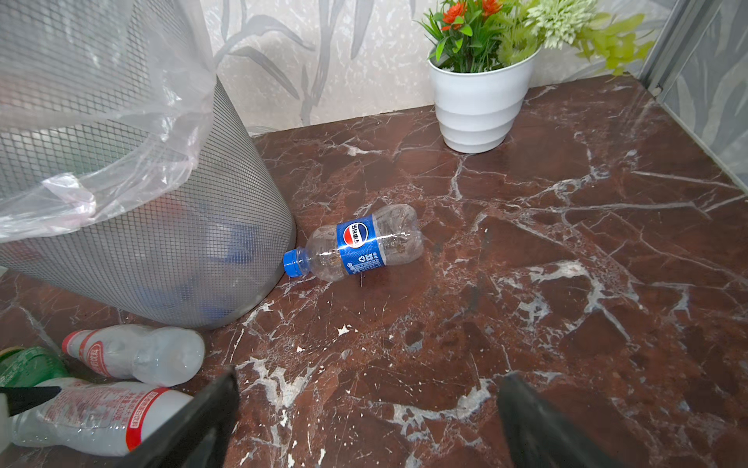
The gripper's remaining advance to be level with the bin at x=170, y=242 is 14.1 centimeters.
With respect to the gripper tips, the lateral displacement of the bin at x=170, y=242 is 16.5 centimeters left.
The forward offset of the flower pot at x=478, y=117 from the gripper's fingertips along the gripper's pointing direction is 29.4 centimeters.
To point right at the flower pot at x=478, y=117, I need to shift 14.7 centimeters right and 6.3 centimeters up.
